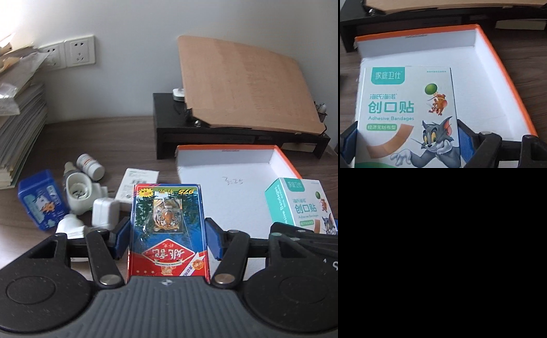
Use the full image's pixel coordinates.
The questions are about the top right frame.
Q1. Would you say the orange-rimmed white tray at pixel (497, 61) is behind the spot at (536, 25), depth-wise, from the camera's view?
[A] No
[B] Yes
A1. [A]

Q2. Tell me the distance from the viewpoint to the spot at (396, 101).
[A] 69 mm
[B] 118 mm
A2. [B]

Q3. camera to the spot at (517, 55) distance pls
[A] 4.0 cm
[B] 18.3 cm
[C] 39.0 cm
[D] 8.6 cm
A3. [C]

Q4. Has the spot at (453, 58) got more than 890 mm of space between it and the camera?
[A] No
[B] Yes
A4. [A]

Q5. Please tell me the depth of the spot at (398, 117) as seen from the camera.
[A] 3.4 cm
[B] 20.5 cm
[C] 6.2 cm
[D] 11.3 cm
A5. [D]

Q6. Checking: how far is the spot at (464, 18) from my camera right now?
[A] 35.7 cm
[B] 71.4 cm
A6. [A]

